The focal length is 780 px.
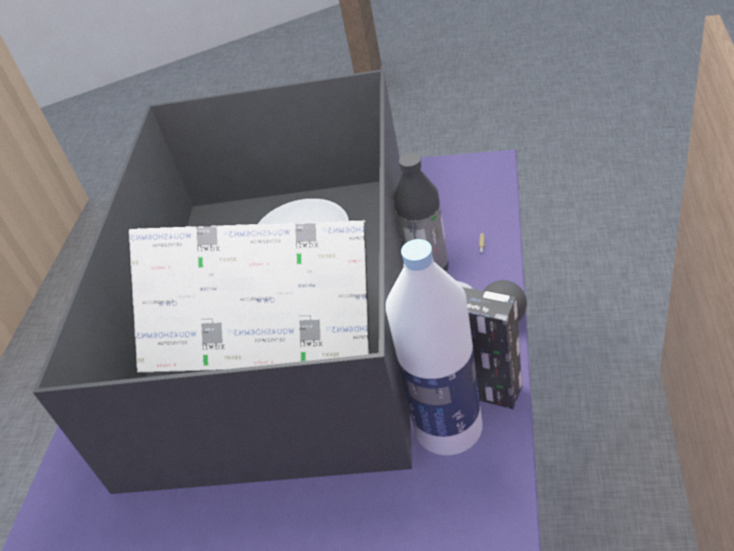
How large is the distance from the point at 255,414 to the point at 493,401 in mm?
316

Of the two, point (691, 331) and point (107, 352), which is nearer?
point (107, 352)

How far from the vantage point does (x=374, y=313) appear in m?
1.17

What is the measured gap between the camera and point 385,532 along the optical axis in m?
0.92

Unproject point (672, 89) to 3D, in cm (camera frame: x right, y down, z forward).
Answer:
(101.6, -61.7, 259.3)

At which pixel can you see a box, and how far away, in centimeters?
(249, 295), 101.4 centimeters

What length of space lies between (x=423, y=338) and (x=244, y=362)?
0.970 feet

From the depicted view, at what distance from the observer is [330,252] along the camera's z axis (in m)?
1.01

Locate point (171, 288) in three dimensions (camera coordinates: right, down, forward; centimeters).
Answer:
(-25.5, 1.7, 101.7)

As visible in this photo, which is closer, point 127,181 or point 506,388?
point 506,388

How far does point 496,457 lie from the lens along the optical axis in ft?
3.17

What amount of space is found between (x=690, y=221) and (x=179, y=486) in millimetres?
985

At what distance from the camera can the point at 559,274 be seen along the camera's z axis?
2.08 metres

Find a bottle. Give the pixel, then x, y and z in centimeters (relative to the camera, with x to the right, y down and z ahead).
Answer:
[419,209], at (7.5, -9.3, 110.9)

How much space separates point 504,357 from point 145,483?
487 mm

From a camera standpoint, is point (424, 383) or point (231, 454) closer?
point (424, 383)

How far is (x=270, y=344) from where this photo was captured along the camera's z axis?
1.02m

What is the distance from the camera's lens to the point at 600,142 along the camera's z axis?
245.7cm

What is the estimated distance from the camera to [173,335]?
40.21 inches
